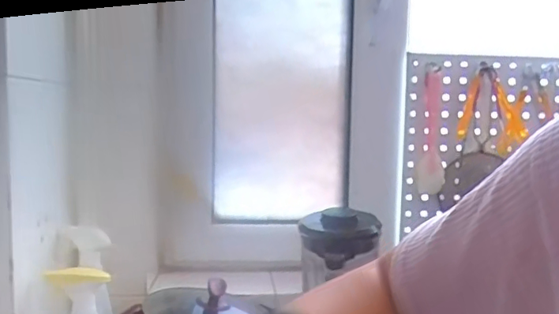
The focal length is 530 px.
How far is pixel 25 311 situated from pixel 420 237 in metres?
0.632

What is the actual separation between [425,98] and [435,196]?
221 mm

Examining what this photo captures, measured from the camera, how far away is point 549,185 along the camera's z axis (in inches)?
9.93

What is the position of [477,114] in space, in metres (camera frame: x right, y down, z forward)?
(0.418, -0.091, 1.113)

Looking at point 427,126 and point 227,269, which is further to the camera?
point 227,269

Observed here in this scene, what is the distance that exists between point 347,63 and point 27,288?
31.94 inches

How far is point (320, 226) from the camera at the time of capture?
3.068 ft

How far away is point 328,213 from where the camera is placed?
3.162ft

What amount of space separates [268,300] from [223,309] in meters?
0.097

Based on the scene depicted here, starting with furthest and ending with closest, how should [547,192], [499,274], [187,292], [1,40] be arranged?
[187,292], [1,40], [499,274], [547,192]

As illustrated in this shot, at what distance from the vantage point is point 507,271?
0.907 feet

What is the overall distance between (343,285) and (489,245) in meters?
0.120

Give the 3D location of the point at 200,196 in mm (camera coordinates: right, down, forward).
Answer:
(-191, 94, 1271)

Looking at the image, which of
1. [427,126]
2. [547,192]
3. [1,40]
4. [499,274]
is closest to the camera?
[547,192]

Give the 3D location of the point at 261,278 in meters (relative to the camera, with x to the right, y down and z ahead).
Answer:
(-0.041, 0.281, 1.221)

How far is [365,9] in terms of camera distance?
3.518 feet

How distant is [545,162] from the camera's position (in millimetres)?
255

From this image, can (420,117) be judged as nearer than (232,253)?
Yes

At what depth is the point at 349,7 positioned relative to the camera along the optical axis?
1.128 metres

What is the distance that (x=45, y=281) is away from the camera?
0.764 m

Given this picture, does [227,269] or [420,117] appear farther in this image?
[227,269]

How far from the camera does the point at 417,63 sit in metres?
1.110

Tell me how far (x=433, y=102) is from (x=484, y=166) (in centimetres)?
18.4
